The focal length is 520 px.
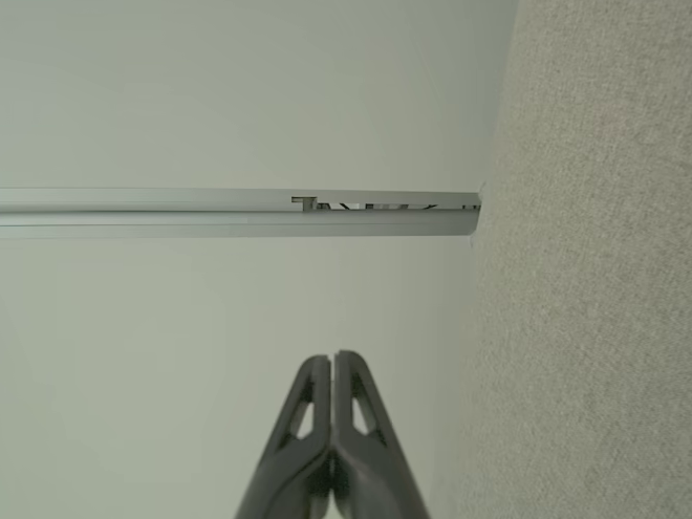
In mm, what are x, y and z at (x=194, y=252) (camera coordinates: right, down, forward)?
(-212, -9, 723)

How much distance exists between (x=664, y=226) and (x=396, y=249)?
540mm

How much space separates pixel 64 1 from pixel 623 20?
2.001ft

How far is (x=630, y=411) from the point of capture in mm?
204

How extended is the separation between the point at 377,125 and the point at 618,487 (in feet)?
1.805

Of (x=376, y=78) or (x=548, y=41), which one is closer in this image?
(x=548, y=41)

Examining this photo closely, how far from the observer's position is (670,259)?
19.7cm

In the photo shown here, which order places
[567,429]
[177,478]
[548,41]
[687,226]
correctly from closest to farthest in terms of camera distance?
[687,226] < [567,429] < [548,41] < [177,478]

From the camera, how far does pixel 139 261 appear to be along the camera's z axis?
0.722 meters

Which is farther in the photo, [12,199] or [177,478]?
[177,478]

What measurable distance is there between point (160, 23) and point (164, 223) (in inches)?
9.45

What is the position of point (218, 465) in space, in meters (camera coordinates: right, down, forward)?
(-0.216, 0.347, 0.838)

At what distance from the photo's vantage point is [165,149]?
0.676m

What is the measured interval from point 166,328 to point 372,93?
43.5cm

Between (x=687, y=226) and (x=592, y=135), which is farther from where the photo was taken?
(x=592, y=135)

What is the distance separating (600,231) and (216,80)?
1.741 ft

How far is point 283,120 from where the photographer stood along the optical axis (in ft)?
2.213

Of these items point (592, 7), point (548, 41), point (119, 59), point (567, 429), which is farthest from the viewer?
point (119, 59)

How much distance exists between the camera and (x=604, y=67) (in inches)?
10.39

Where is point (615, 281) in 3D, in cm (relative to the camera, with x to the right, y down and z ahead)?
(11.6, 1.0, 22.8)

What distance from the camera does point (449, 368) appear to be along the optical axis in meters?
0.800

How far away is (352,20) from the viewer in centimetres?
64.4

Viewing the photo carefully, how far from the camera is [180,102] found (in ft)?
2.162
